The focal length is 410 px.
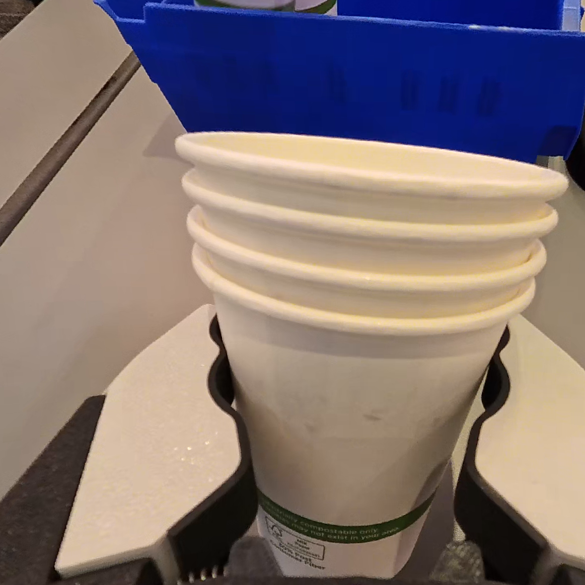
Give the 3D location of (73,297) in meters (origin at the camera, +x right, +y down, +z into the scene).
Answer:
(-0.139, 0.007, 0.298)

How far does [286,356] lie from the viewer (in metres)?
0.083

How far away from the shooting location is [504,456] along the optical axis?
67 millimetres

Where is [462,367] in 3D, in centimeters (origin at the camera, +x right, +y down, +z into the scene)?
(3.7, 1.6, 8.0)

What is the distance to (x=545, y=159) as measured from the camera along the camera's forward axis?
0.280 meters

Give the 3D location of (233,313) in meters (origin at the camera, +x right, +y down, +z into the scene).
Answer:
(-0.011, 0.005, 0.087)

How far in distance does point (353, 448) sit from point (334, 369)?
0.024 meters

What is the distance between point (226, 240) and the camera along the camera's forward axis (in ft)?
0.265

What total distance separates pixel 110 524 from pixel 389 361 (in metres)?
0.053

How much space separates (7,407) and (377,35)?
294 mm

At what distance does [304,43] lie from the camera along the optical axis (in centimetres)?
24.6

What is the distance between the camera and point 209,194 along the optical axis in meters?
0.078

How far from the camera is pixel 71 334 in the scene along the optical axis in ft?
0.923

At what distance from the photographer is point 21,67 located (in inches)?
18.70

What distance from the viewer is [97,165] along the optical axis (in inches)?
14.54
